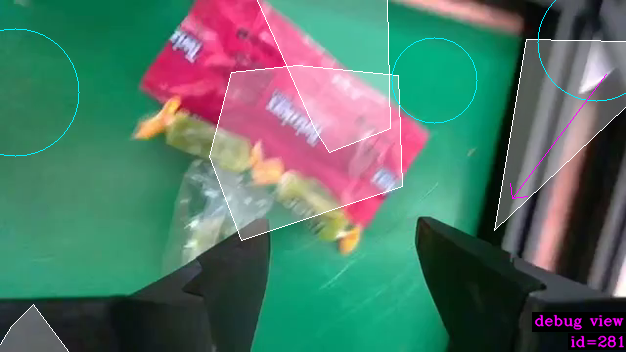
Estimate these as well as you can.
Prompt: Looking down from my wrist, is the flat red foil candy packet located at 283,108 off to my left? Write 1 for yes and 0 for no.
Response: 1

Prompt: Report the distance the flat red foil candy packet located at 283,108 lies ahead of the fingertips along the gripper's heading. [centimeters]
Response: 3 cm

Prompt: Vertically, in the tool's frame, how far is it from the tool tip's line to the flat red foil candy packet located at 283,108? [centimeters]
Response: 4 cm up

